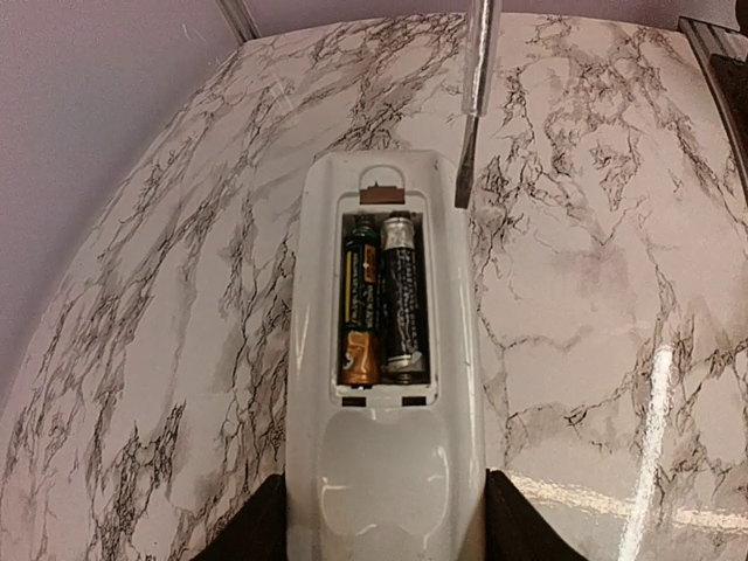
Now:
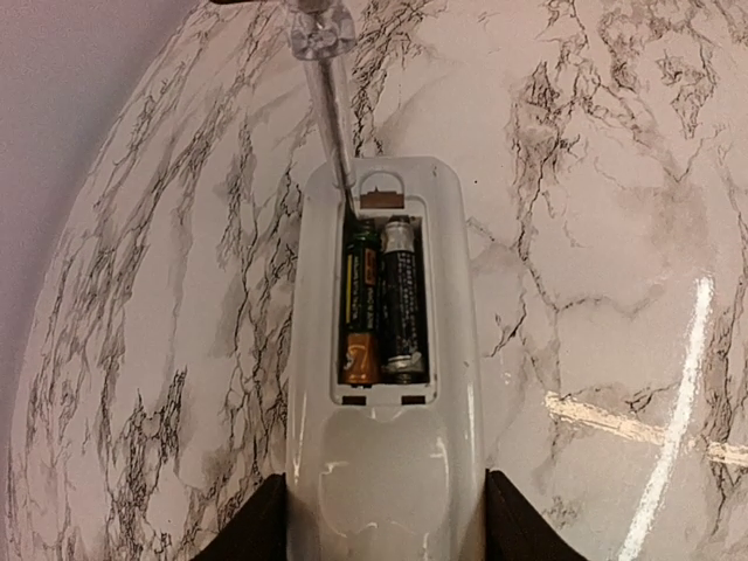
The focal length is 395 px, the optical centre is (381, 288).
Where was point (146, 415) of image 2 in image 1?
[141, 444]
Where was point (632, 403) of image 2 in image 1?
[570, 418]
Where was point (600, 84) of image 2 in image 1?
[542, 172]
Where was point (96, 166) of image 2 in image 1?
[101, 222]
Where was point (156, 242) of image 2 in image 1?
[160, 293]
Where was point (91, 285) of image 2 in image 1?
[92, 328]
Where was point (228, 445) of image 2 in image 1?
[221, 469]
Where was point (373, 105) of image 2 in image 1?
hidden
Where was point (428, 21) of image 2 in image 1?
[405, 120]
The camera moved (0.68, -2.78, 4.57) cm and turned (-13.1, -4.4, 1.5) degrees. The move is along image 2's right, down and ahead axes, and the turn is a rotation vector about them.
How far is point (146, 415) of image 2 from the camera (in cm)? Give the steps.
In image 1: (141, 444)
Lens distortion: too large to triangulate
Estimated depth ~ 24.3 cm
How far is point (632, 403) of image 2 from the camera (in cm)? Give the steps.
In image 1: (570, 418)
Lens distortion: too large to triangulate
Estimated depth ~ 14.7 cm
